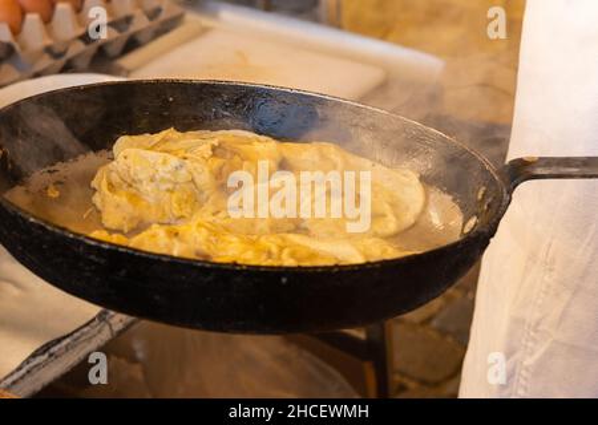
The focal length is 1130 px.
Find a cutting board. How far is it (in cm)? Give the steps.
Pixel: (262, 65)
Edges: (134, 71), (384, 79)
Apparent size = √((384 − 134)² + (79 − 71)²) = 250 px
Actual size ≈ 27.5 cm
Depth = focal length × actual size / apparent size = 1130 × 27.5 / 250 = 124.3 cm
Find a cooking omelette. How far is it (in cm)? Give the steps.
Pixel: (199, 195)
Edges: (93, 187), (417, 217)
Apparent size = √((417 − 93)² + (217 − 187)²) = 325 px
Actual size ≈ 22.1 cm
Depth = focal length × actual size / apparent size = 1130 × 22.1 / 325 = 76.8 cm
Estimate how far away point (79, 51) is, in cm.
121.8
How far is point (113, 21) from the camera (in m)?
1.282
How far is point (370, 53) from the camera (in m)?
1.329
